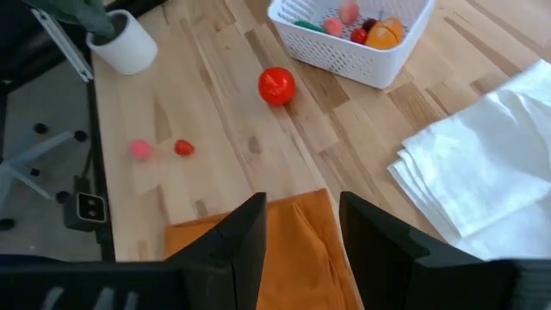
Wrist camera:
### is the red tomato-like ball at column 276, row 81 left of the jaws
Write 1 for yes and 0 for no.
1

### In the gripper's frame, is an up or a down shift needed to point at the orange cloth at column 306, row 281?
down

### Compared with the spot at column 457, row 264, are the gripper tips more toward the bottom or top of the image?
top

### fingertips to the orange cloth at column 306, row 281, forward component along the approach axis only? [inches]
5.8

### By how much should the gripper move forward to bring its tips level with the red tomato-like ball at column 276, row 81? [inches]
12.2

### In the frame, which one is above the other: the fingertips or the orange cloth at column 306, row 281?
the fingertips

